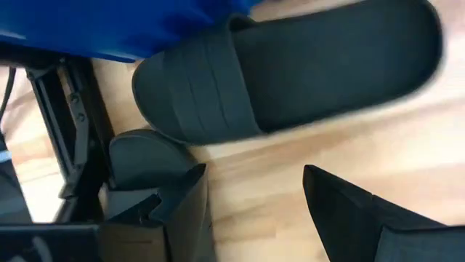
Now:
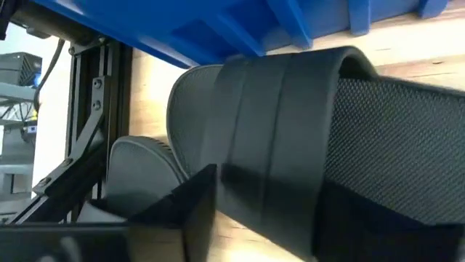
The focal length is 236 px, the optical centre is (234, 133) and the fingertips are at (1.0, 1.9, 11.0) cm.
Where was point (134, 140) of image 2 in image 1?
[127, 135]
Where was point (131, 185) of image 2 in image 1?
[138, 170]
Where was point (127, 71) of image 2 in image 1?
[93, 82]
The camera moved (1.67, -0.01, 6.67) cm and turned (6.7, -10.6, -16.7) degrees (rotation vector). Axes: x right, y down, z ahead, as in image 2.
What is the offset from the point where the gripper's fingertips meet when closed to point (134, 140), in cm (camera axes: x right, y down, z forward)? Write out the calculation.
Same point in image 1: (127, 135)
Lens distortion: small
With the camera's turn undone = (127, 135) rotated by (-6.7, 10.6, 16.7) degrees = (175, 138)
Shift in x = 175 - 134 = 41 px
Pixels from centre = 175 - 234 = -59 px
Depth = (focal length · move right - pixels from centre · move ahead) / shift = (236 · 1.67 - (-59) · 6.67) / 41 = (394.12 - (-393.53)) / 41 = 787.65 / 41 = 19.2 cm
Right of the camera = (x - centre x) · depth / focal length = (134 - 234) · 19.2 / 236 = -8.1 cm
Down from the camera = (y - centre y) · depth / focal length = (140 - 133) · 19.2 / 236 = 0.6 cm
From the fingertips = (right, down, depth) - fingertips = (-8.1, 0.6, 19.2) - (1.0, 1.9, 11.0) = (-9.1, -1.3, 8.2) cm
Is that point where the fingertips would close? no
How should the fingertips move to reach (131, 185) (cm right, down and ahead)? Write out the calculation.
Same point in image 1: (138, 170)
Lens distortion: small
With the camera's turn undone = (138, 170) rotated by (-6.7, 10.6, 16.7) degrees = (174, 173)
Shift in x = 174 - 131 = 43 px
Pixels from centre = 174 - 234 = -60 px
Depth = (focal length · move right - pixels from centre · move ahead) / shift = (236 · 1.67 - (-60) · 6.67) / 43 = (394.12 - (-400.2)) / 43 = 794.32 / 43 = 18.5 cm
Right of the camera ≈ -8.2 cm
Down from the camera ≈ 4.2 cm
From the fingertips = (right, down, depth) - fingertips = (-8.2, 4.2, 18.5) - (1.0, 1.9, 11.0) = (-9.2, 2.3, 7.5) cm
Is that point where the fingertips would close? no
